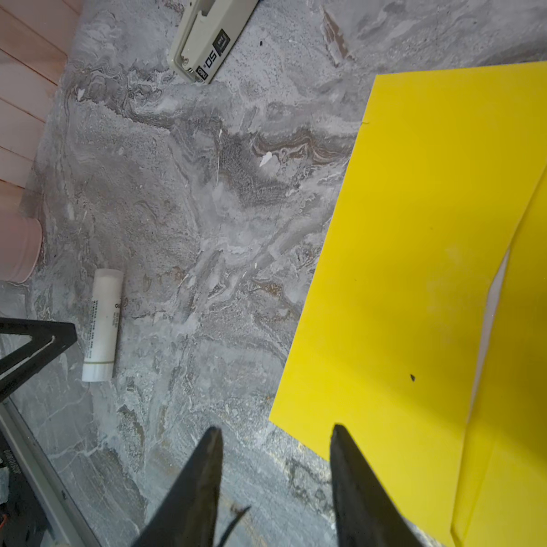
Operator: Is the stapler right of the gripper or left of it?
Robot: Left.
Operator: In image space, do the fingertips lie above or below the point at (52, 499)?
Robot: Above.
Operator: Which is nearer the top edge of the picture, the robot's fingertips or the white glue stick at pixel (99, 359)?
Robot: The white glue stick at pixel (99, 359).
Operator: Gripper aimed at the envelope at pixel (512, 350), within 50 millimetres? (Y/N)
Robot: N.
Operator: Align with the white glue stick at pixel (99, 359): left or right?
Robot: Left.
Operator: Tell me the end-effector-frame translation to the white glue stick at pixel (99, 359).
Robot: Left by 155 millimetres, down by 107 millimetres, forward by 153 millimetres.
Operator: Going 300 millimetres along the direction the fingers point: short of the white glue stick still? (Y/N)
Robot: N.
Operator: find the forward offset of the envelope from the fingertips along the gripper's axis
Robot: About 44 millimetres.
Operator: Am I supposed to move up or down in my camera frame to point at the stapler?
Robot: Up.
